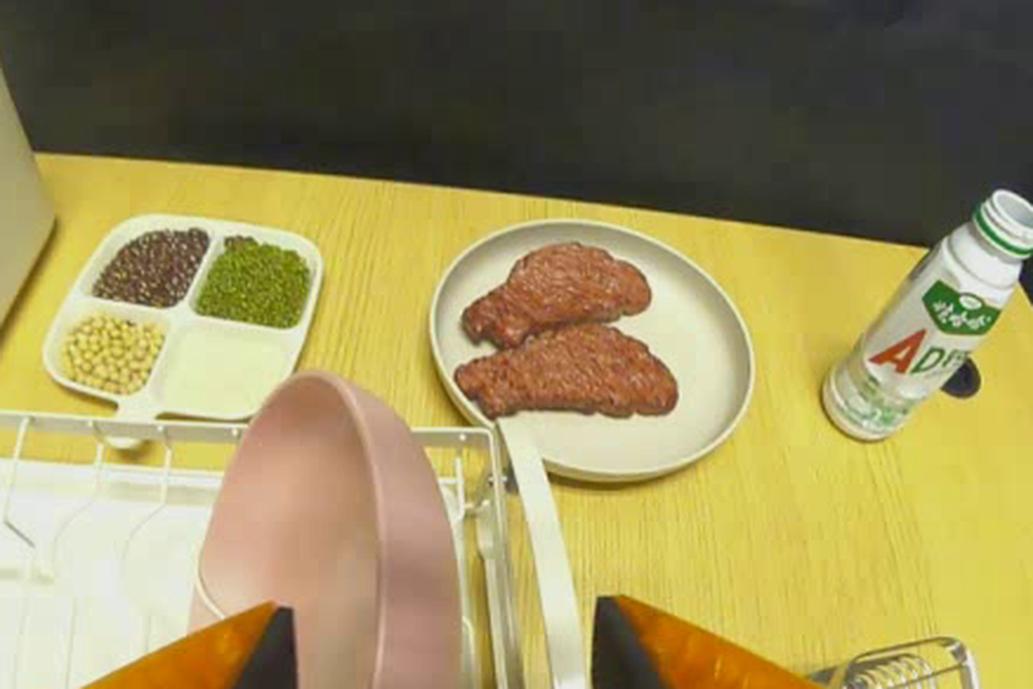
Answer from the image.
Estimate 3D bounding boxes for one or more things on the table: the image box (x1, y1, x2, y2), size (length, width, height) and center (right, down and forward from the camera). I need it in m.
white plate: [429, 219, 755, 481]; [0.203, 0.202, 0.028]; [0.050, 0.005, 0.492] m

